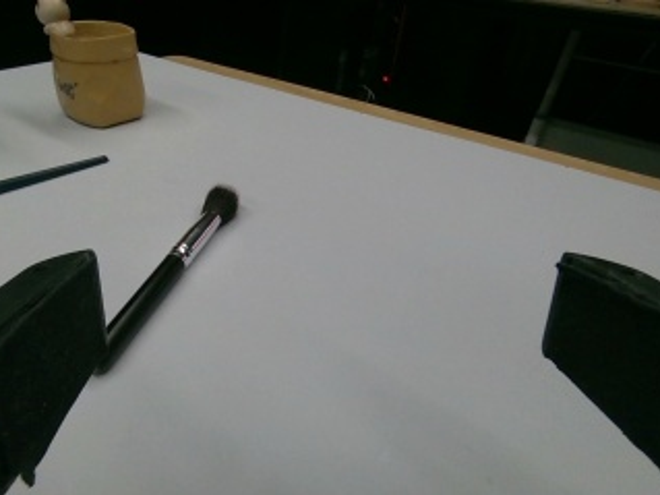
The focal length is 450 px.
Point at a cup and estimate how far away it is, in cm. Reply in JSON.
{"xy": [96, 67], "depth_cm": 37.9}
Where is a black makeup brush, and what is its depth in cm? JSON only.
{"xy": [220, 201], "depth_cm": 27.5}
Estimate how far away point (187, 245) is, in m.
0.24
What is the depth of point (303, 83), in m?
1.56
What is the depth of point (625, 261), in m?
0.27
